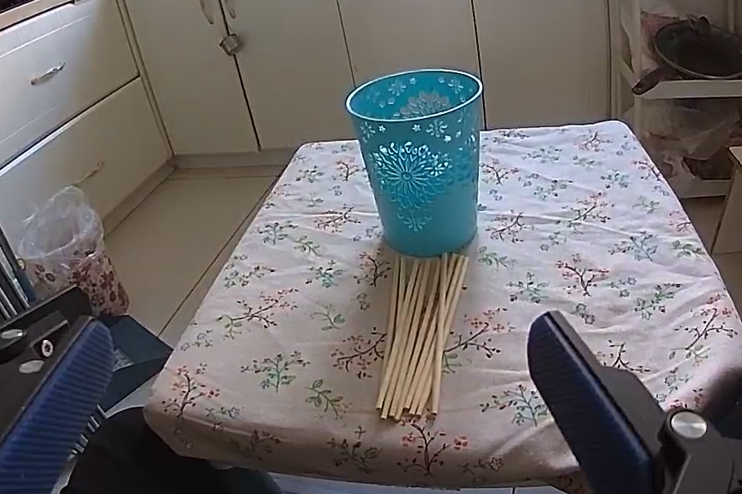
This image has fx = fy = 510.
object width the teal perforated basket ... 10.8 centimeters
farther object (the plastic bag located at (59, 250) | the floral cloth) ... the plastic bag
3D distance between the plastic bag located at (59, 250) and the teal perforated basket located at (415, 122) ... 91.8 centimeters
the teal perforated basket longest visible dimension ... 19.6 centimeters
